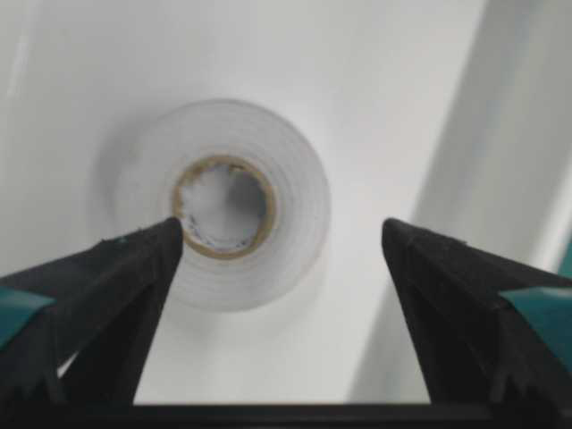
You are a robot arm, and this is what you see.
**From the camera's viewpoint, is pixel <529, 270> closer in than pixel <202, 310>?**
Yes

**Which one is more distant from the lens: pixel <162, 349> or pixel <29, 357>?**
pixel <162, 349>

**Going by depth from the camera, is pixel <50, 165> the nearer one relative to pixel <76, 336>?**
No

